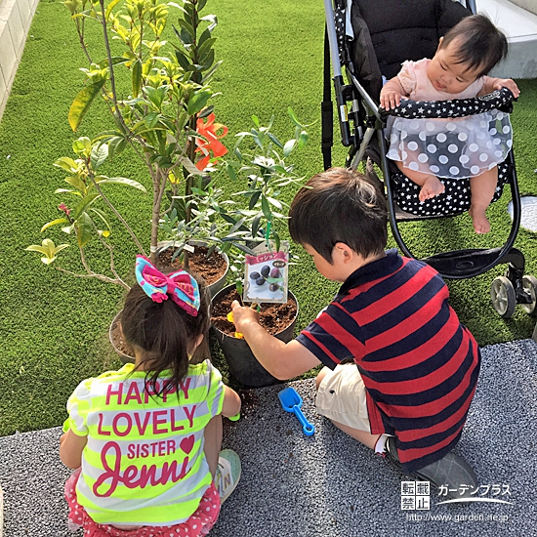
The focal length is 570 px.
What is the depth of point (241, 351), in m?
1.954
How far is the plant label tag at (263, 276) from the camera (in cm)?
173.9
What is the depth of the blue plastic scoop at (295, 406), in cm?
195.8
